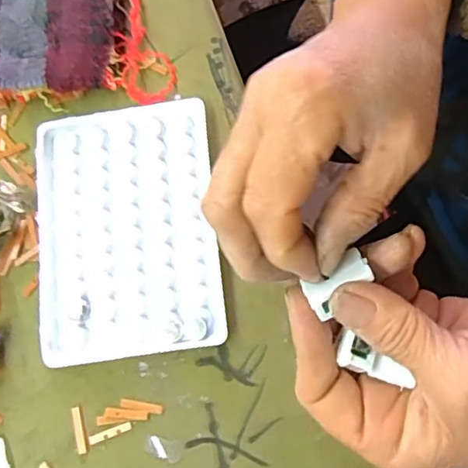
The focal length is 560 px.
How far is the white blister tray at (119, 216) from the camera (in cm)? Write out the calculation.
Opposite edges: (131, 106), (131, 357)
True size ~ 13.3 cm
Size in pixels = 357 - 106 = 251 px
Depth = focal length * true size / size in pixels = 560 * 13.3 / 251 = 29.7 cm
